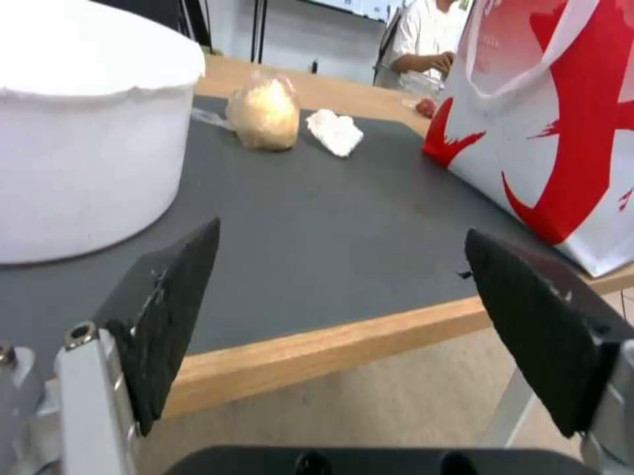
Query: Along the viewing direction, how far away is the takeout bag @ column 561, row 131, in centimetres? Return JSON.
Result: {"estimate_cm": 35.5}
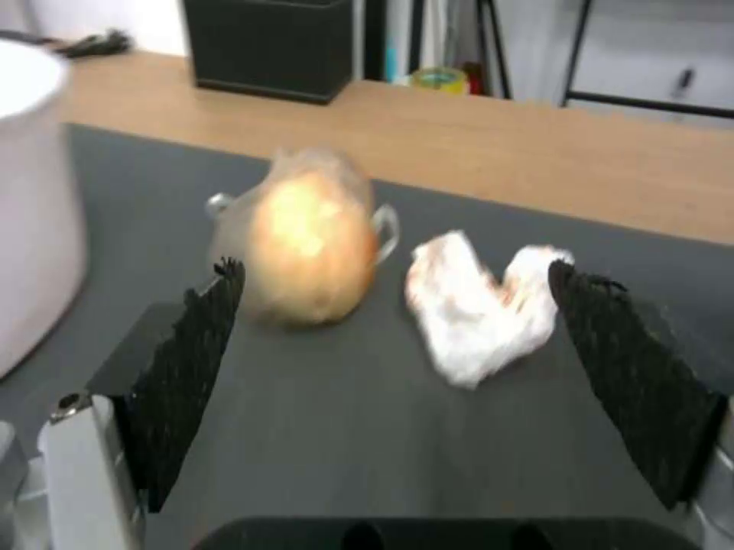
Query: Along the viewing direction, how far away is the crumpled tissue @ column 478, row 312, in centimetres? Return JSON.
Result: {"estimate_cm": 17.9}
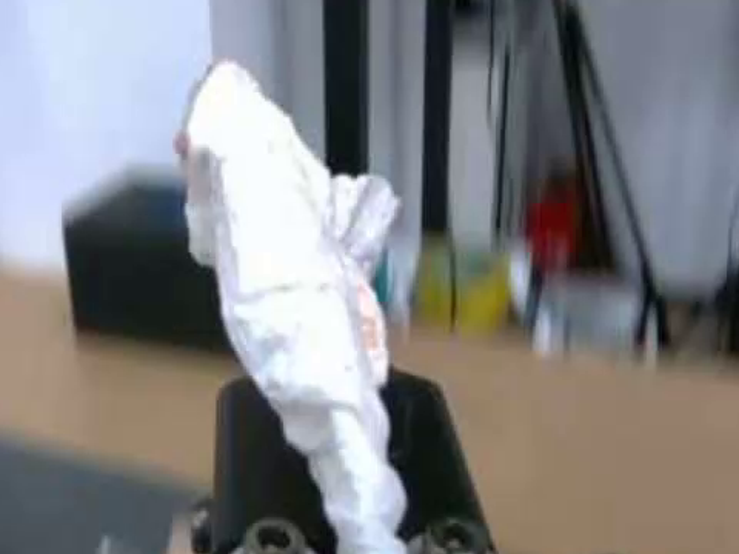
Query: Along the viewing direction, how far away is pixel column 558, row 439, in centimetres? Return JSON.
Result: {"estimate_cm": 59.2}
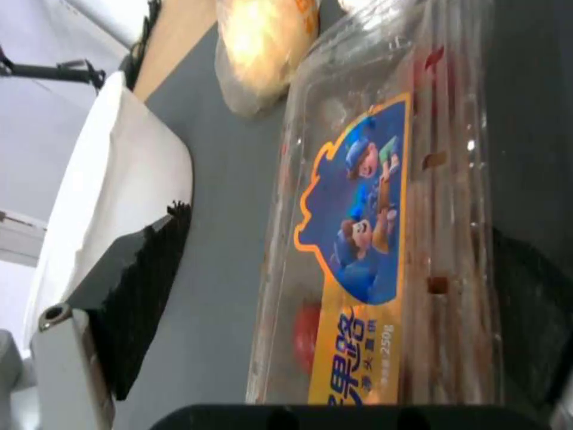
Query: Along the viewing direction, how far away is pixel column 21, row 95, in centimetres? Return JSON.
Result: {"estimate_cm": 89.8}
